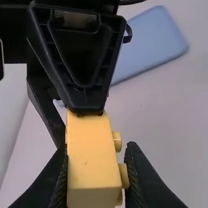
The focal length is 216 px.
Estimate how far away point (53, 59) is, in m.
0.112
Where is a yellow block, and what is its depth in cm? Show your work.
Position in the image: (90, 158)
Endpoints: (67, 159), (117, 158)
Apparent span = √((117 - 67)² + (159 - 158)²) = 50 px
Real span ≈ 1.9 cm
Distance = focal length · real span / apparent span = 216 · 1.9 / 50 = 8.2 cm
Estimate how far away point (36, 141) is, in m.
0.563
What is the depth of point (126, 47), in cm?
63.1
